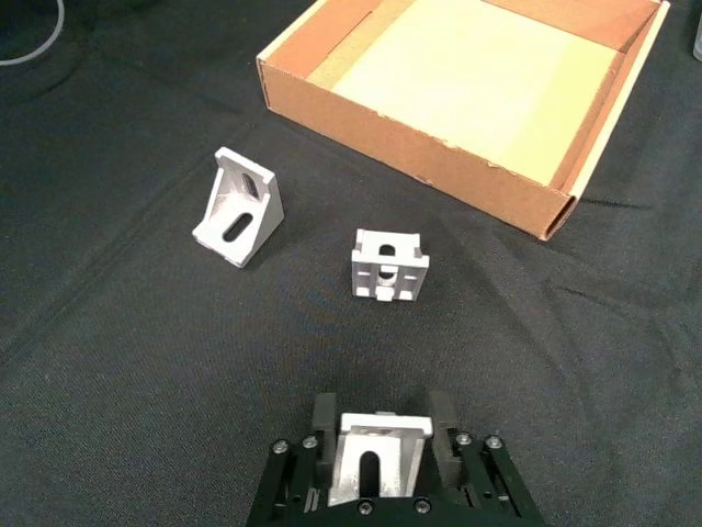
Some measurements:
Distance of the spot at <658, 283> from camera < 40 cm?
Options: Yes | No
Yes
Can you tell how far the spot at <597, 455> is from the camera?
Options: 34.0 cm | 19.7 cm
19.7 cm
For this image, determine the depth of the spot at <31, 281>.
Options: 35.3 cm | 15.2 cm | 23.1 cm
23.1 cm
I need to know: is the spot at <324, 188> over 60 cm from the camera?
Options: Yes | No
No
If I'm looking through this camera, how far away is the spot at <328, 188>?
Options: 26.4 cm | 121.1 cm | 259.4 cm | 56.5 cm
26.4 cm
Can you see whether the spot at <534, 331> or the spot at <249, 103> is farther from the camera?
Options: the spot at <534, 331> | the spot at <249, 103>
the spot at <249, 103>
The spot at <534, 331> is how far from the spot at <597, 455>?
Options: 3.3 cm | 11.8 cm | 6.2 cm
6.2 cm
